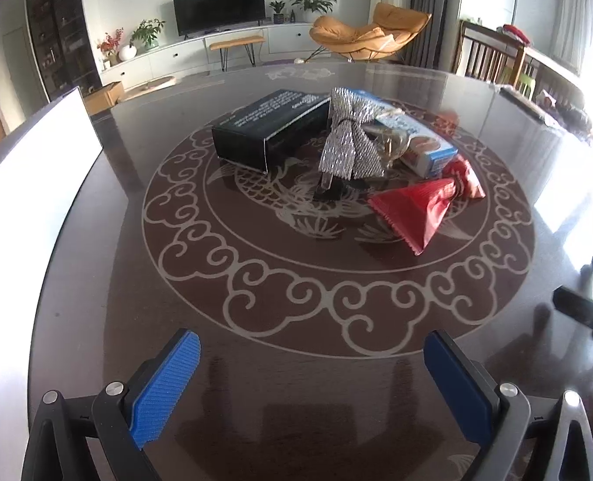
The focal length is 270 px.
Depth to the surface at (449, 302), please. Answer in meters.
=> 0.127
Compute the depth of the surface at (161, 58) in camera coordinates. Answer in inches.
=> 73.7
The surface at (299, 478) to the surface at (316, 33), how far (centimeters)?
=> 207.5
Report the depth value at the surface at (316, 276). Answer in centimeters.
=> 14.2
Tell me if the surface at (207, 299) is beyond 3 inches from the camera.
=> Yes.
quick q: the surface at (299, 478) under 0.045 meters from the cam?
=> No.
